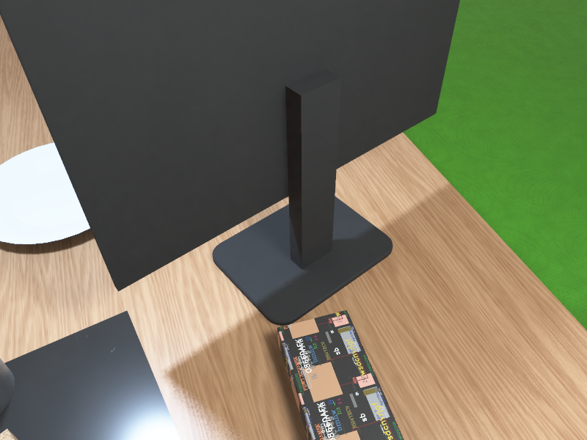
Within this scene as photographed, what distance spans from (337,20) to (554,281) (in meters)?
1.22

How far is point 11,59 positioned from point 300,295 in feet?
3.08

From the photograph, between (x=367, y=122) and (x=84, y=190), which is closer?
(x=84, y=190)

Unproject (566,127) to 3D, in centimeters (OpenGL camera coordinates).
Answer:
(105.0, 35.7, -197.4)

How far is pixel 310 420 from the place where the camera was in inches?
20.55

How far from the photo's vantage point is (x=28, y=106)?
1020mm

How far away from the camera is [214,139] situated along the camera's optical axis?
1.649 ft

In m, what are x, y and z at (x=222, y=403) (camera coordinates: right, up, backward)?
(-0.080, -0.207, -0.576)

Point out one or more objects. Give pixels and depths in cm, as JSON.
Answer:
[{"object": "monitor", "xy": [230, 126], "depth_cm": 50.7}]

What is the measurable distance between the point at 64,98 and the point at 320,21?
256 mm

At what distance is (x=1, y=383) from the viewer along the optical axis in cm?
56.5

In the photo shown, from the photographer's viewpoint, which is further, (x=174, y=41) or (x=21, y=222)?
(x=21, y=222)

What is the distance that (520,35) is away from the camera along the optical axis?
2528 mm

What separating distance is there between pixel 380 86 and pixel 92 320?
46.9cm

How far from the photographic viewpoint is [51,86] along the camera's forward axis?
372 mm

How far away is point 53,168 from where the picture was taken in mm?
872

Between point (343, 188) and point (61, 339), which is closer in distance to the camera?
point (61, 339)

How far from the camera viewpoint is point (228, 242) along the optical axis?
0.74m
